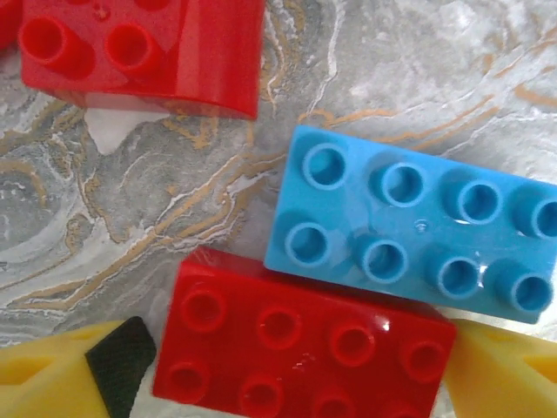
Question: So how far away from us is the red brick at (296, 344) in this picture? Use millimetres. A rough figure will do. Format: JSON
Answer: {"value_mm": 69}

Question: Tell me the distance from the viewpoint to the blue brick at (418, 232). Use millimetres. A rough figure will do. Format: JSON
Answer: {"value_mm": 73}

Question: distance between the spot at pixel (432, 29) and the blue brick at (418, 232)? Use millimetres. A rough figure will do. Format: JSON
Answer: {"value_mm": 55}

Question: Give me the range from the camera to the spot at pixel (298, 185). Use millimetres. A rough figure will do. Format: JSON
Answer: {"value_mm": 72}

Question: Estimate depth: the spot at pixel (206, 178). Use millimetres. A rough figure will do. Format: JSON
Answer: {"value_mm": 90}

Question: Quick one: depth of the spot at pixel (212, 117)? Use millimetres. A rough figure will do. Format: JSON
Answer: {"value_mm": 89}

